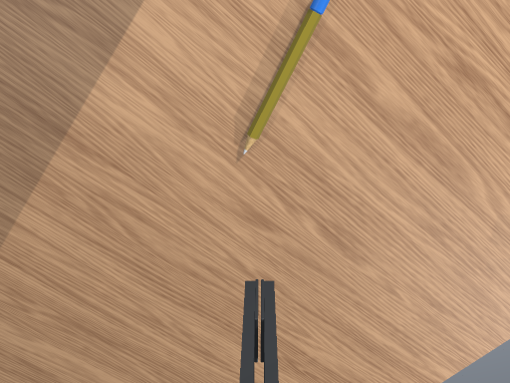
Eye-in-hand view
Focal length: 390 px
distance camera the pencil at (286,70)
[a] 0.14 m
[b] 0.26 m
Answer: b
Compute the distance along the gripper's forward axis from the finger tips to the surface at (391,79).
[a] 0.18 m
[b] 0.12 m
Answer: a
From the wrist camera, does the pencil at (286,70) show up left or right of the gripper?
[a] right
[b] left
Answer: a
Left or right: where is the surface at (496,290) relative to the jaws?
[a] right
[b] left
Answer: a
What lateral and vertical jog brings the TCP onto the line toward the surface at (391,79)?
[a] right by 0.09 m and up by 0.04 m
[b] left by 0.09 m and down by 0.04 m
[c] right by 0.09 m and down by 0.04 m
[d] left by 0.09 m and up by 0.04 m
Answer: a
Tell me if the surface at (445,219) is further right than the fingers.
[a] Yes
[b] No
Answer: a
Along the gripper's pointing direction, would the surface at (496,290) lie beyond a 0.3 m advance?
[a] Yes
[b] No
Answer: b
